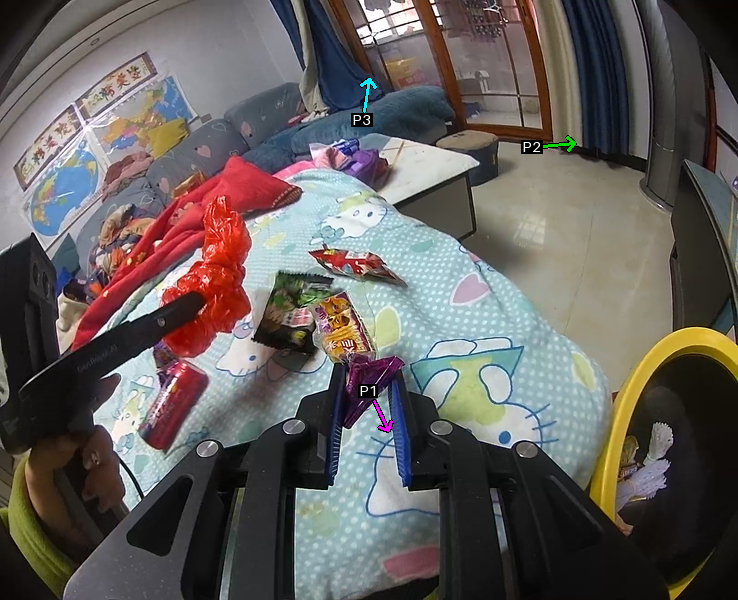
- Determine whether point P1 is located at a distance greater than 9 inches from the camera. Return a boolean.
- False
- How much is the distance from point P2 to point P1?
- 78.0 inches
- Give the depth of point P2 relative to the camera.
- 47.5 inches
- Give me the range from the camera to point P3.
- 72.7 inches
